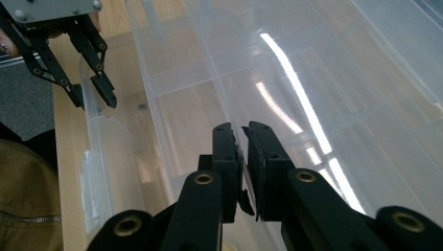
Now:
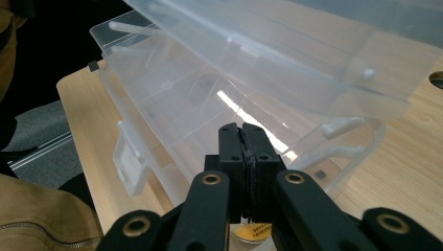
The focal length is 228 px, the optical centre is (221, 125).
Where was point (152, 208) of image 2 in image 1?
hidden
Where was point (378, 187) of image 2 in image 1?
out of view
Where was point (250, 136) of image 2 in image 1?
on the gripper
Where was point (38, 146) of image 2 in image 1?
hidden
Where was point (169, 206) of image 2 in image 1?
hidden
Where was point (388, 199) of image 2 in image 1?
out of view
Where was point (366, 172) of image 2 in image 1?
out of view
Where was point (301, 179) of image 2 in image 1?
on the gripper
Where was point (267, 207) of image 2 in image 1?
on the gripper
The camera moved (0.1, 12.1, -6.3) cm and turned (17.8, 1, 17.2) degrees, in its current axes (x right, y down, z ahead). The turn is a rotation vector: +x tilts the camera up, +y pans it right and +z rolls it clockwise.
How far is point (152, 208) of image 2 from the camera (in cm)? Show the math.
Same point in image 1: hidden, so can't triangulate
Depth ~ 28.3 cm
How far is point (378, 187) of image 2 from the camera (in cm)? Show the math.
Same point in image 1: out of view, so can't triangulate
Depth ~ 25.7 cm
